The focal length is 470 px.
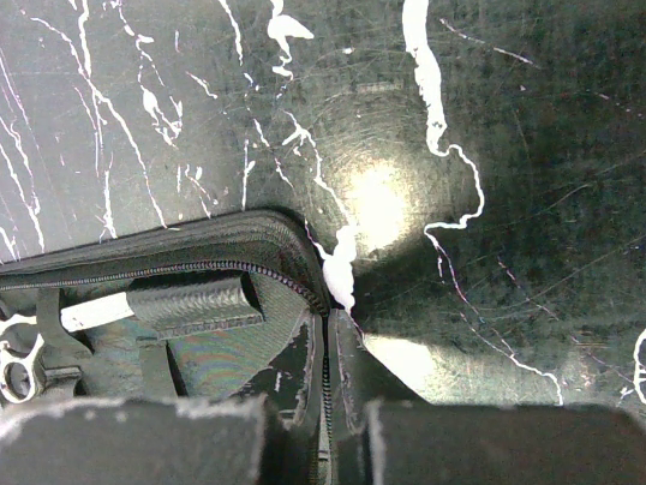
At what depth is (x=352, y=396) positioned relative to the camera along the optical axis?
0.261 feet

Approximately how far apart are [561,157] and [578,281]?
0.031 meters

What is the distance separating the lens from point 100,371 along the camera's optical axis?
0.215m

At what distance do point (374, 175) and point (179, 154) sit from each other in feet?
0.229

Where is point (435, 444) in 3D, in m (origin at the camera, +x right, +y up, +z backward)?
(0.008, -0.014, -0.031)

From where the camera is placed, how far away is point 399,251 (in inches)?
5.33

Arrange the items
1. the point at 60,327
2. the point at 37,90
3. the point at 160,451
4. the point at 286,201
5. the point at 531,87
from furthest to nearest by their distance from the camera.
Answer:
the point at 60,327
the point at 37,90
the point at 286,201
the point at 531,87
the point at 160,451

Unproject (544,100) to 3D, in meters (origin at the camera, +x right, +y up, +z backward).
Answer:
(0.051, 0.032, -0.107)

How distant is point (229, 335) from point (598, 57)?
0.138 metres

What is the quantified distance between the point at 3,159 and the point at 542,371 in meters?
0.226

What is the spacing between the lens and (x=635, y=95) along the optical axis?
99mm

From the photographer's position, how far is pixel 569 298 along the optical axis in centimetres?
11.8

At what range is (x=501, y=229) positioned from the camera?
4.74 inches

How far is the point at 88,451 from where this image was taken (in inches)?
1.24

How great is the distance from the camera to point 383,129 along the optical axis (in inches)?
4.96

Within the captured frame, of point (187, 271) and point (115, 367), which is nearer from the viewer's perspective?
point (187, 271)

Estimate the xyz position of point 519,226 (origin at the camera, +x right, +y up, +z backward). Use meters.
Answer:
(0.050, 0.004, -0.118)

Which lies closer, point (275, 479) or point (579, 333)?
point (275, 479)

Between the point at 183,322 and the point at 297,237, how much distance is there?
0.060m

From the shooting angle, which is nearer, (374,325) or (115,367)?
(374,325)

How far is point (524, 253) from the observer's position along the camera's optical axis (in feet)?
0.392

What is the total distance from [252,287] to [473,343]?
73 mm

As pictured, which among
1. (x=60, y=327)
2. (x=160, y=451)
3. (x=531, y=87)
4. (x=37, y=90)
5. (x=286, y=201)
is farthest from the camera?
(x=60, y=327)
